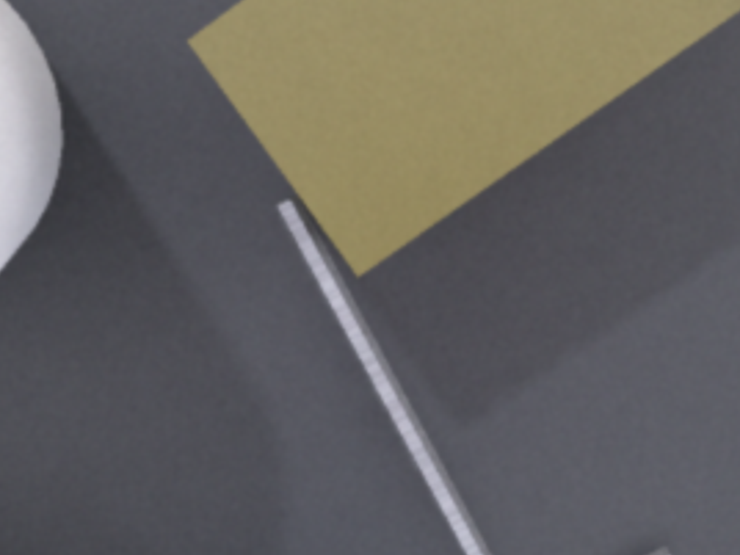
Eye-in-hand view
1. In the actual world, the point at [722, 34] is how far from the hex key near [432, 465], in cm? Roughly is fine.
around 8 centimetres
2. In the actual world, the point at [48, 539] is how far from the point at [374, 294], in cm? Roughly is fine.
around 7 centimetres
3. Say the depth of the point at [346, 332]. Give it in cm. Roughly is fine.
around 21 centimetres
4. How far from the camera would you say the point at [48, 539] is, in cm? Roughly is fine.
around 22 centimetres
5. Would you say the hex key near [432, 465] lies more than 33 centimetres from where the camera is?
no
